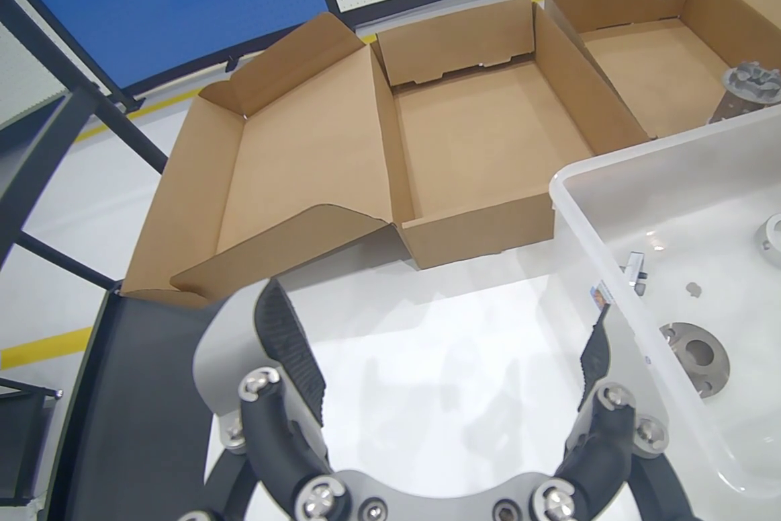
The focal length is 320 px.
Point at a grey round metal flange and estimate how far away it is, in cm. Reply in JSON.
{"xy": [696, 353], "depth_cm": 21.3}
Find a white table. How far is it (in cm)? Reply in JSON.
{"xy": [471, 269], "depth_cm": 29.0}
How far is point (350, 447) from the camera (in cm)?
24.1
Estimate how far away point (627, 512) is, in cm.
19.4
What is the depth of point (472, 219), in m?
0.254
